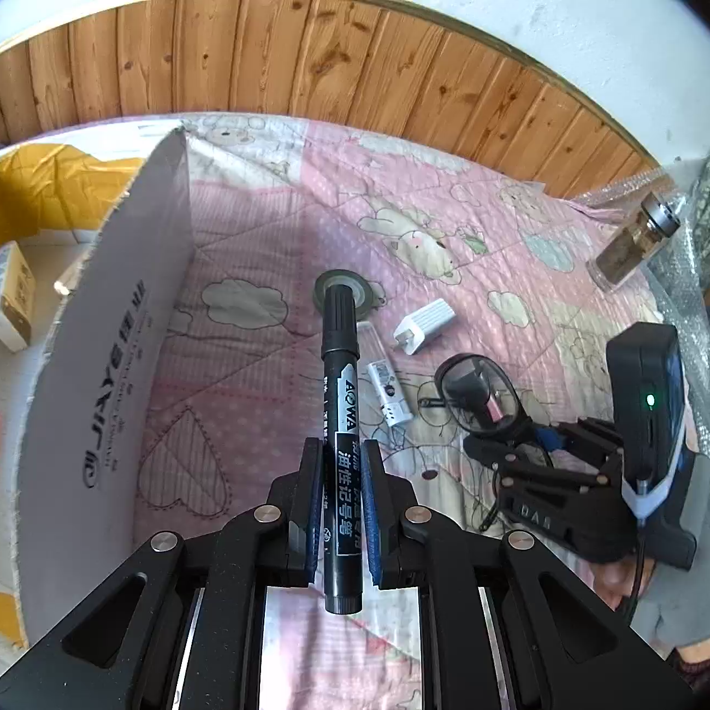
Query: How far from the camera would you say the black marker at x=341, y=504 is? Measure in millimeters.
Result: roughly 108 mm
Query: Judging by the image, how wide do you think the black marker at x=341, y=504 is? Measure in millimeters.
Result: roughly 13 mm
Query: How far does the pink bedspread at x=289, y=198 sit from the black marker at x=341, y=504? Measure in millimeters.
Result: roughly 297 mm
